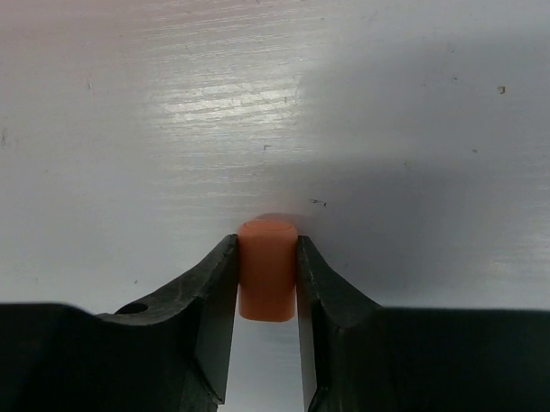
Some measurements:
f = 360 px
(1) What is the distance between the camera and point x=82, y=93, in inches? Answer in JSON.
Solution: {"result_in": 5.7}
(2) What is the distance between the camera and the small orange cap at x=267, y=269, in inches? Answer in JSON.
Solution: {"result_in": 5.3}
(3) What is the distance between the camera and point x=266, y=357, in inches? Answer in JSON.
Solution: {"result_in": 6.5}
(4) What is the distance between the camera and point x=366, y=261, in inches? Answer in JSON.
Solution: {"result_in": 5.7}
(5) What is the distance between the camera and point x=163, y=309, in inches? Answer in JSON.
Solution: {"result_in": 2.9}
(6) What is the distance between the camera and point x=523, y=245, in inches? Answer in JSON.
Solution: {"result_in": 5.3}
